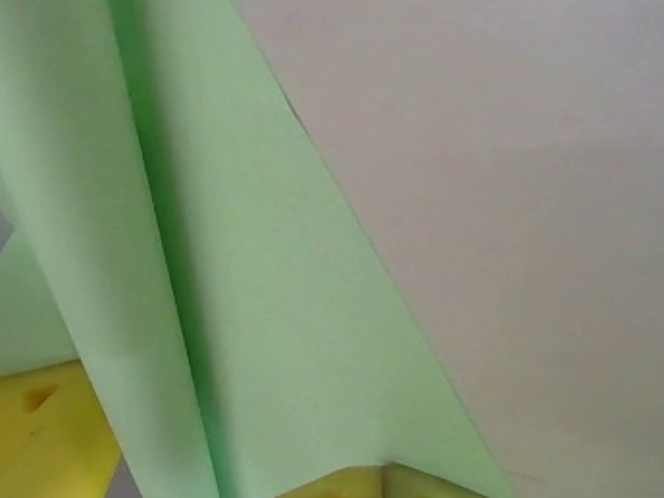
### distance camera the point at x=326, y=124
approximately 0.073 m

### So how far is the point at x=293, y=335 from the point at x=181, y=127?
approximately 0.029 m

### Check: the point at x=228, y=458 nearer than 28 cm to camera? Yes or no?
yes

